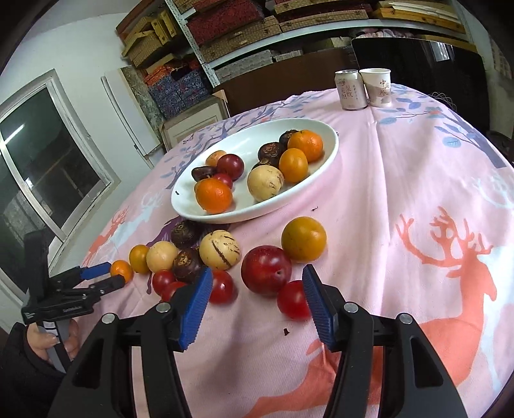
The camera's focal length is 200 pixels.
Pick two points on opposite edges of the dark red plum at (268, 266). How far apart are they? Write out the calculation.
True span ~ 3.9 cm
Opposite edges: (249, 288), (283, 250)
Span in pixels = sqrt((283 - 249)**2 + (288 - 250)**2) = 51 px
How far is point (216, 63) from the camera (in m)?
0.993
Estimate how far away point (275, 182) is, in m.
0.204
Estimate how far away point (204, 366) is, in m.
0.123
